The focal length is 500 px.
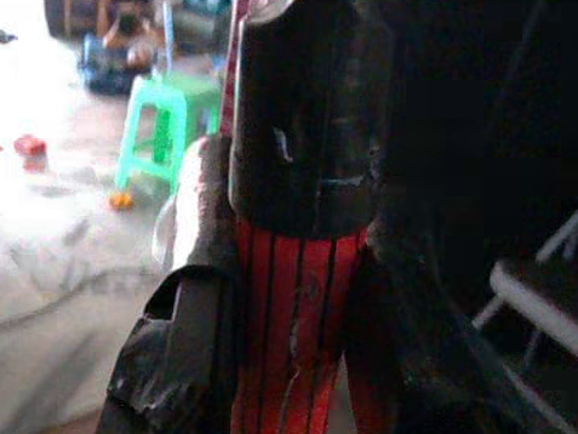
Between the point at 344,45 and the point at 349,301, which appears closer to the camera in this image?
the point at 344,45

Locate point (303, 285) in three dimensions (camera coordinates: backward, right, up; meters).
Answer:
(-0.074, 0.002, -0.010)

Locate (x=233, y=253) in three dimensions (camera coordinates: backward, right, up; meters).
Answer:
(-0.075, -0.009, -0.006)

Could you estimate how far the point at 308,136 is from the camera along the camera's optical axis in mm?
64

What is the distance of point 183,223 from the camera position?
8.1 centimetres

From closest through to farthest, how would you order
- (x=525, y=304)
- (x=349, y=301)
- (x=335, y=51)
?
(x=335, y=51), (x=349, y=301), (x=525, y=304)

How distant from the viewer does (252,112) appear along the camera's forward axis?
0.066 m

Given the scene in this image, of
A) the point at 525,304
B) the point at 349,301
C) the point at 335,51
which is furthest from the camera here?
the point at 525,304

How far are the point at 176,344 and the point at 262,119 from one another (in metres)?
0.031

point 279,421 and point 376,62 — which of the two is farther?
point 279,421

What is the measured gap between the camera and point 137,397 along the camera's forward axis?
5.8 cm

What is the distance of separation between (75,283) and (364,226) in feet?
4.465

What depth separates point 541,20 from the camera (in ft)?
3.311

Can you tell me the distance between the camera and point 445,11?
962 millimetres

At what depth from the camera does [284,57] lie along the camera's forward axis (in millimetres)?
61

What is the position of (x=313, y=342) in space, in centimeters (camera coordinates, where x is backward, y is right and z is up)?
(-8.0, 0.4, -2.0)

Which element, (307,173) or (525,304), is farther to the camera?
(525,304)

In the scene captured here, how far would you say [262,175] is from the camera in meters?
0.068

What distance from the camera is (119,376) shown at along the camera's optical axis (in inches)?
2.44
